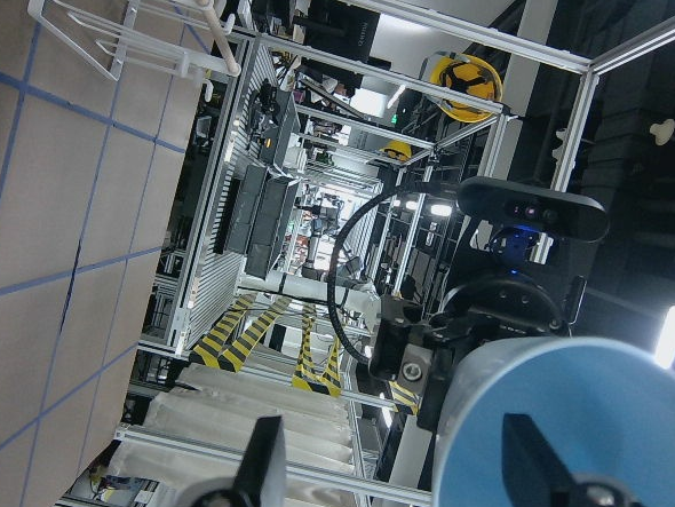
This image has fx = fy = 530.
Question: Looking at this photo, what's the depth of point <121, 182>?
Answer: 94.0 centimeters.

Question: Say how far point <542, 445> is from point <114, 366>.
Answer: 120.8 centimeters.

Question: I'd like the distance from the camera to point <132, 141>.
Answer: 93.7 centimeters.

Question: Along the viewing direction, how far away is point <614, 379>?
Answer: 16.5 centimeters.

